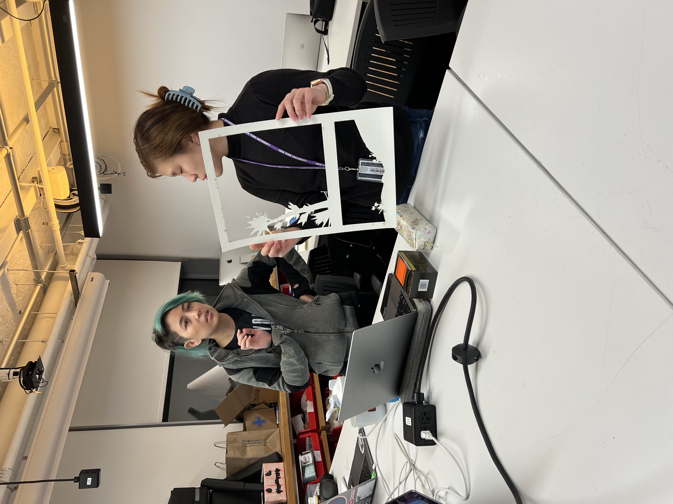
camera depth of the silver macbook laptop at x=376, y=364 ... 4.1 feet
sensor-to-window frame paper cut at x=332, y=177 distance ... 4.2 feet
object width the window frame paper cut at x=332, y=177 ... 1.0 feet
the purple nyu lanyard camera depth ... 4.3 feet
